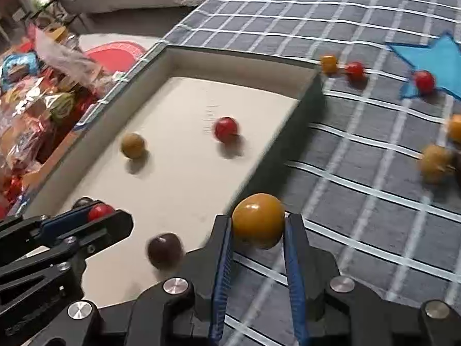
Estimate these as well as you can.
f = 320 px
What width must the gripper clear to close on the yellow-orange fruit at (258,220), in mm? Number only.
20
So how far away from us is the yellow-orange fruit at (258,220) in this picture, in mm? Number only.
114
